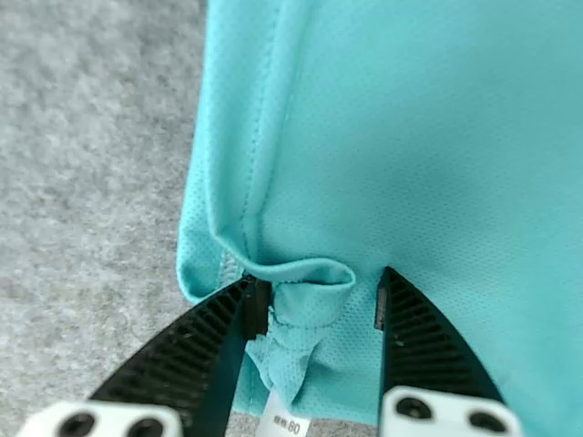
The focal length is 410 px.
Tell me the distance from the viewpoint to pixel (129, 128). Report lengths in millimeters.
Approx. 97 mm
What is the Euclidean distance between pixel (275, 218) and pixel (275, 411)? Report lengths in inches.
Approx. 2.7 in
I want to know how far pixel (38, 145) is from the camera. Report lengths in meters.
Approx. 0.100 m
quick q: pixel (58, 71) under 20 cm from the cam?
Yes
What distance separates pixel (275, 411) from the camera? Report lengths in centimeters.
Approx. 13.8 cm
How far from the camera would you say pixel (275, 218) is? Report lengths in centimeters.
Approx. 11.0 cm
